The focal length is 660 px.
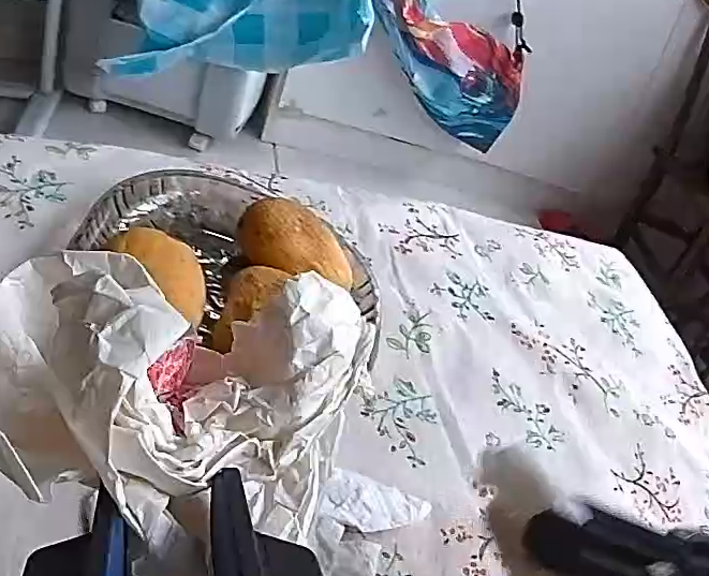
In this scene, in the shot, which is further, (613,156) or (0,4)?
(613,156)

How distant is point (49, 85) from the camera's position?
3.783ft

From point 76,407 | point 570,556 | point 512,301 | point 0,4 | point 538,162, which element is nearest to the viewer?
point 76,407

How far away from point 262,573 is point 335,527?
16.1cm

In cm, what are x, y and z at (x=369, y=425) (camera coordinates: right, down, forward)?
(0.8, 6.0, 29.1)

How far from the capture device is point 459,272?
403mm

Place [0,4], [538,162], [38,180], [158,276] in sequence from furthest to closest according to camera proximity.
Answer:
[538,162] > [0,4] > [38,180] > [158,276]

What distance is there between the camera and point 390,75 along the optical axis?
1261mm

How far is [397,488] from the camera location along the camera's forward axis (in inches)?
10.57

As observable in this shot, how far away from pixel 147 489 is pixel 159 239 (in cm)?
18.6

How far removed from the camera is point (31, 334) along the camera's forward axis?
11.1 centimetres

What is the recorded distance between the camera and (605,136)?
4.706ft

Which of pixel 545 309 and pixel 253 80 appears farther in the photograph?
pixel 253 80

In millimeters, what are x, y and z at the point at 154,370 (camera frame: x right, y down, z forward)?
(-36, 15, 116)

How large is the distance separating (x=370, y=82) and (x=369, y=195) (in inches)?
35.92

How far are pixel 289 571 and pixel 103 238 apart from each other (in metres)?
0.23

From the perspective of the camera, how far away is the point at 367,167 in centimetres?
140.0

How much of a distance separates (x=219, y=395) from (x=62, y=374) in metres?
0.03

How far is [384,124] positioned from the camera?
4.393ft

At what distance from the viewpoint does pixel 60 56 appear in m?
1.14

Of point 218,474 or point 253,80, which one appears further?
point 253,80

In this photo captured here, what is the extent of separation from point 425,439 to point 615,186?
141.4 cm

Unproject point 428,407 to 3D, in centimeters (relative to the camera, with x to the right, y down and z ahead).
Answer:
(3.7, 5.5, 31.3)
